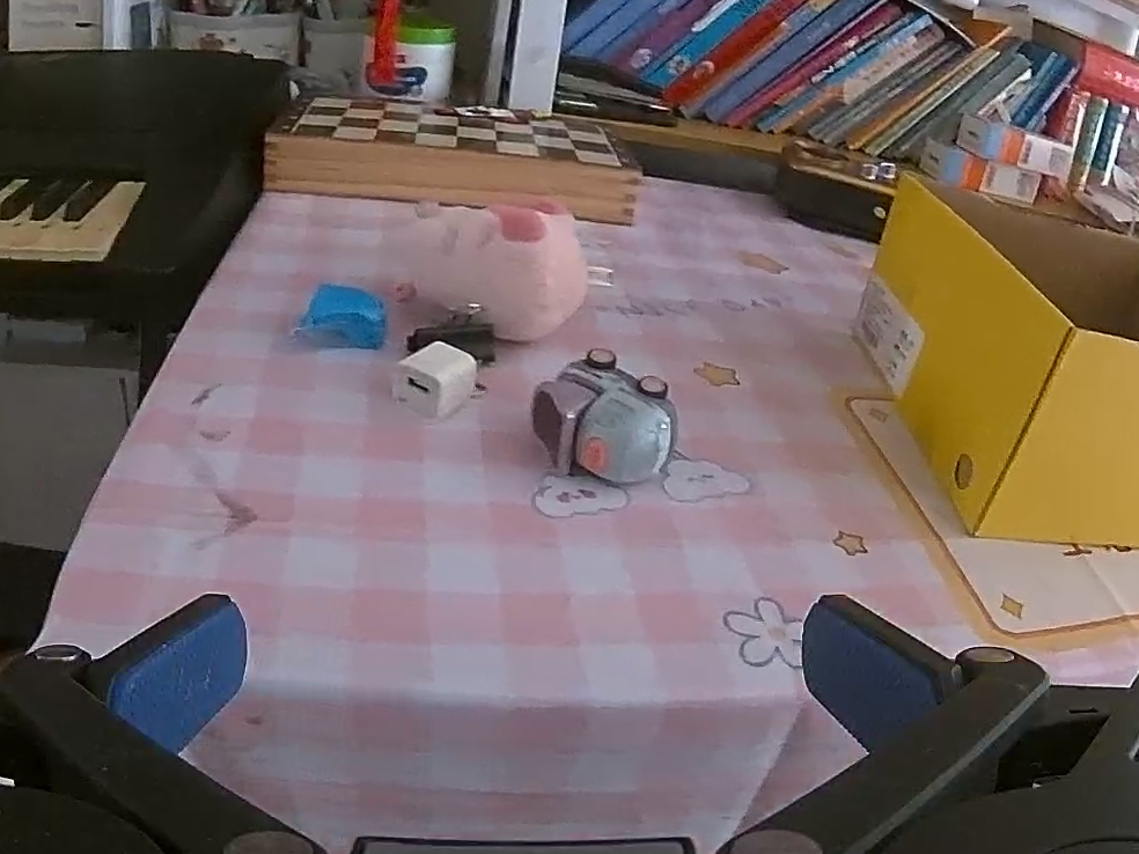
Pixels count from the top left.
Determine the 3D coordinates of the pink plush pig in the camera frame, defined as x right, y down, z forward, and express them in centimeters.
-0.4, -6.6, 43.0
